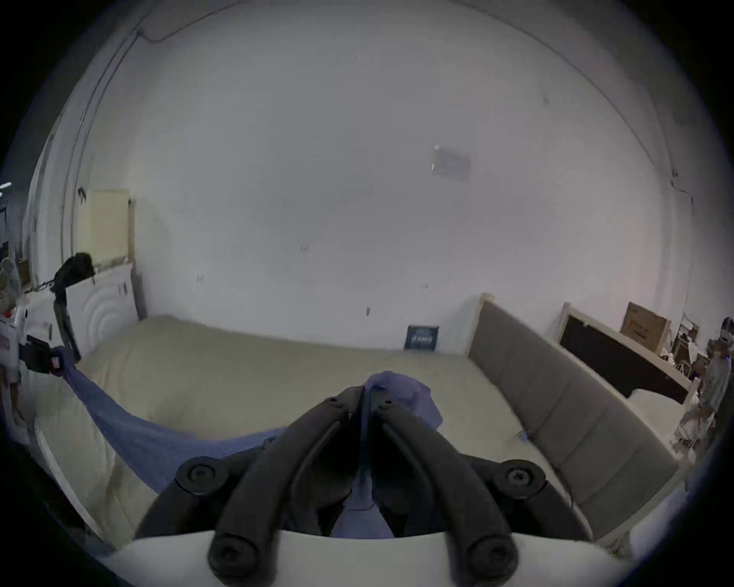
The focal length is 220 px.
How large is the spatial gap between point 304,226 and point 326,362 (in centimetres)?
65.7

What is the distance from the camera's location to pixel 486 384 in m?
0.852

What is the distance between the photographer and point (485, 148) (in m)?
0.912

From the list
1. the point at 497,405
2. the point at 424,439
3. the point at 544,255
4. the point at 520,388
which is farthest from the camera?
the point at 544,255

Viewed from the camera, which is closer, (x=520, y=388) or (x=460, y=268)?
(x=520, y=388)

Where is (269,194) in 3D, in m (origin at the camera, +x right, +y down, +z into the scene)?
(-0.472, -0.481, 0.914)

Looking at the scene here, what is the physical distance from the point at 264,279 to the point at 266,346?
1.181ft

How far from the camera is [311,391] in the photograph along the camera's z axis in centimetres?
78.1

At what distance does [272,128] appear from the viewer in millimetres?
821

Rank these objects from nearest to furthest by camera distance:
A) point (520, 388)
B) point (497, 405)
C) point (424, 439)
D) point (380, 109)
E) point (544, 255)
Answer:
point (424, 439) → point (520, 388) → point (497, 405) → point (380, 109) → point (544, 255)

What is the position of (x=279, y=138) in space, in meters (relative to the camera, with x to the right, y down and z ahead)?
(-0.435, -0.774, 0.840)

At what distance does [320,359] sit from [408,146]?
114.4cm

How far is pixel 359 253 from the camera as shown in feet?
3.360

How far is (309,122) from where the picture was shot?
83.3 centimetres

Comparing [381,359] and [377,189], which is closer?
[377,189]

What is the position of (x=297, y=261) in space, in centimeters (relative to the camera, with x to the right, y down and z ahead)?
(-33.9, -15.7, 101.0)

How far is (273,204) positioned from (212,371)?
0.823m

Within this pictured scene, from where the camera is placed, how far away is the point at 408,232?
1014mm

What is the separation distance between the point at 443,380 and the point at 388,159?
3.515ft

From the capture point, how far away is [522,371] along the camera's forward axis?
0.624 meters

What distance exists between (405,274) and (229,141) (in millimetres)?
1191

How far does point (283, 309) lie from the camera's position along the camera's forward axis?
106.1 cm

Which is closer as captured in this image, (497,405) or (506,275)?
(497,405)
